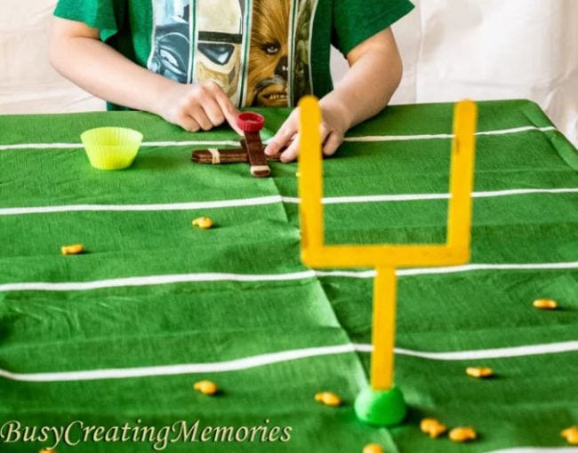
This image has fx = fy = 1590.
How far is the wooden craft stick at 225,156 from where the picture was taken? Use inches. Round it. About 67 in.
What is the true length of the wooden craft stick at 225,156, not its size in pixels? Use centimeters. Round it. About 10 cm.
